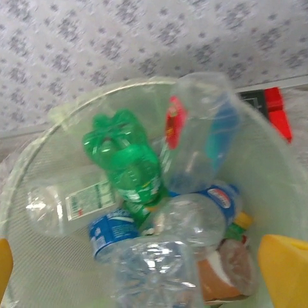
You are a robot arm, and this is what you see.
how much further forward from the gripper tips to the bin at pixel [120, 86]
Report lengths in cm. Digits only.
20.5
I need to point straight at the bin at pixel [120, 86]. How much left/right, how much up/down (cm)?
left 1.3, up 2.3
